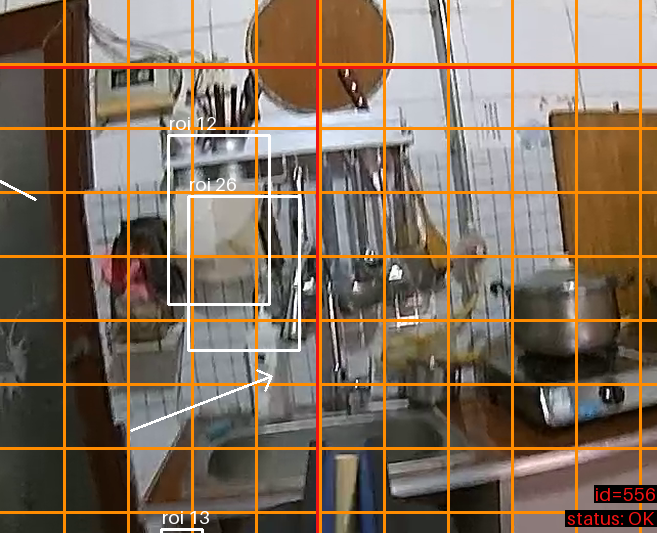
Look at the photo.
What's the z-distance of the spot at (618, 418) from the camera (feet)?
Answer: Roughly 3.6 feet
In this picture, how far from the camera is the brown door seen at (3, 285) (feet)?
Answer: Roughly 5.0 feet
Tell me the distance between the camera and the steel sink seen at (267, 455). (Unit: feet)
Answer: Roughly 3.9 feet
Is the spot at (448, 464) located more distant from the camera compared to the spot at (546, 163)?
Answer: No
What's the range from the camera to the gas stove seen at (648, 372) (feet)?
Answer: Roughly 3.6 feet
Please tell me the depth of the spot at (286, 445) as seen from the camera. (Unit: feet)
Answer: Roughly 4.1 feet
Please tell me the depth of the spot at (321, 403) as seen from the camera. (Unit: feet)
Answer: Roughly 5.0 feet
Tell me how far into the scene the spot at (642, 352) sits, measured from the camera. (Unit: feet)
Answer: Roughly 4.1 feet
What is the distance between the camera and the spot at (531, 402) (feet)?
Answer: Roughly 3.7 feet
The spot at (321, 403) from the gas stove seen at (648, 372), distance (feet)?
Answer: Roughly 2.5 feet
